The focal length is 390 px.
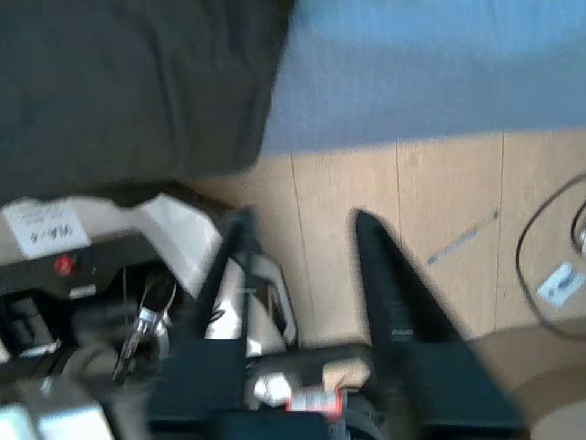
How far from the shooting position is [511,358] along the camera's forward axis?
92.2cm

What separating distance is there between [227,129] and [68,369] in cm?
32.8

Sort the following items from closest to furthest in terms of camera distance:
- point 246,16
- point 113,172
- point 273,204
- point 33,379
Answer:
point 246,16 → point 113,172 → point 33,379 → point 273,204

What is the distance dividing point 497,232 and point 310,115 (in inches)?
28.73

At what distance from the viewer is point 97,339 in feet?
2.037

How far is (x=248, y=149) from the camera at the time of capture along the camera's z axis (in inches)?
8.48

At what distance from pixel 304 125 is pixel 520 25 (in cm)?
10.7

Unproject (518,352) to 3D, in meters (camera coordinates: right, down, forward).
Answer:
(0.508, 0.300, 0.916)

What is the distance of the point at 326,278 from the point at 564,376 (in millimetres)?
583

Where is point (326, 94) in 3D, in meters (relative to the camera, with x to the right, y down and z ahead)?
(0.016, -0.061, 0.194)

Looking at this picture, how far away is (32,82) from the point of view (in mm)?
177

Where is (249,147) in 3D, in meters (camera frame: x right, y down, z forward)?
(-0.024, -0.039, 0.212)

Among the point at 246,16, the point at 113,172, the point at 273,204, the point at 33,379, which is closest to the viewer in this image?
the point at 246,16

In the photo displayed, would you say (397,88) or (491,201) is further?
(491,201)

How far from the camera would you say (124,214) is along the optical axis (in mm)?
525

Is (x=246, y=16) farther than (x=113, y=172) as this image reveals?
No

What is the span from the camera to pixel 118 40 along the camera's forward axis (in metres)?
0.167

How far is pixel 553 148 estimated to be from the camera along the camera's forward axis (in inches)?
29.86

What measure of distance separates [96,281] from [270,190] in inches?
13.92

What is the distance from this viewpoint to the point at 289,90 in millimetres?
190

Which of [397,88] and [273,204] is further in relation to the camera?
[273,204]

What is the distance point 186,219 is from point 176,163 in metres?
0.326

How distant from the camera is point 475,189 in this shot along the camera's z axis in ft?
2.568
